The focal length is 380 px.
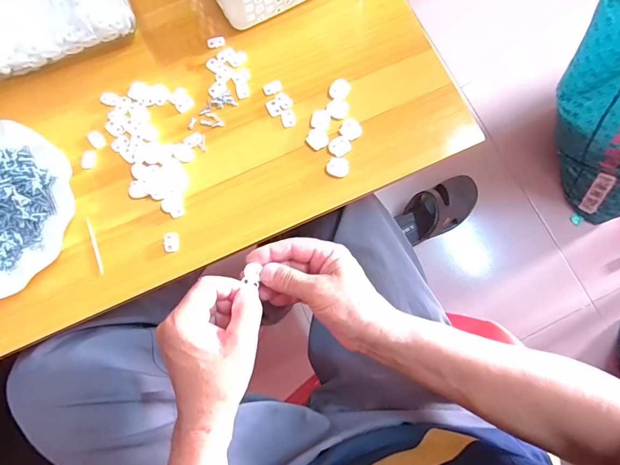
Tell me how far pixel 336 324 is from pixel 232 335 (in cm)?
8.6

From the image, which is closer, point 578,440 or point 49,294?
point 578,440

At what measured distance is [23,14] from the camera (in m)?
0.404

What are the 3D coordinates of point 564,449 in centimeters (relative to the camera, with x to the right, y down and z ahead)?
(20.9, 17.9, 31.2)

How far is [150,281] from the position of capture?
38.5 centimetres

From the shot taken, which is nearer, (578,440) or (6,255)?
(578,440)

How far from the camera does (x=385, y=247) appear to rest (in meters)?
0.463

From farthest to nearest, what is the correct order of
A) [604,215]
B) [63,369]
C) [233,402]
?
1. [604,215]
2. [63,369]
3. [233,402]

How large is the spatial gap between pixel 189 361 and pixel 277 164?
21.5 centimetres

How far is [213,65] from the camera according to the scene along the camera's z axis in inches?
16.71

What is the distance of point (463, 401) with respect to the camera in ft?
1.080

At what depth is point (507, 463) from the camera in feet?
0.963

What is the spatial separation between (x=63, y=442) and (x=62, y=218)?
22.9 cm

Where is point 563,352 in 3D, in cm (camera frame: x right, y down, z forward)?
(63.7, 30.1, 95.0)

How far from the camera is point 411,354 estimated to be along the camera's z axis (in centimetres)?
32.0

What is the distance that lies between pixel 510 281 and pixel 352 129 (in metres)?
0.814

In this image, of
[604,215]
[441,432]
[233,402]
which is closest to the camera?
[233,402]

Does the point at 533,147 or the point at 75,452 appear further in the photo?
the point at 533,147

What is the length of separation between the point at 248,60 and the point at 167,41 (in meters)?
0.097

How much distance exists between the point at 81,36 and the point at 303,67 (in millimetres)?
236

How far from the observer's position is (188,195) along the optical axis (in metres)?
0.398

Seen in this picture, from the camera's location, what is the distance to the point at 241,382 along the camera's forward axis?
303mm

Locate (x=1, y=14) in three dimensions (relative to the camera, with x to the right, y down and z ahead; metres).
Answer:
(-0.330, -0.233, 0.405)
